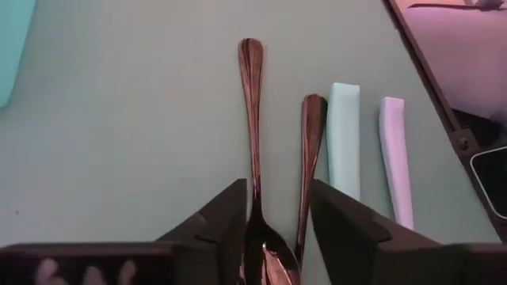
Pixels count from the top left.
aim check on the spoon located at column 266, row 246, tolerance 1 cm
No
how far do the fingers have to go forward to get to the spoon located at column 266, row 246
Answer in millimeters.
6 mm
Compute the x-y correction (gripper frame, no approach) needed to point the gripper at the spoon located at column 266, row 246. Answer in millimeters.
5 mm left and 36 mm down
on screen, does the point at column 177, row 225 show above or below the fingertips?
Below
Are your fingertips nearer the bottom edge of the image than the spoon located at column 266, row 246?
No
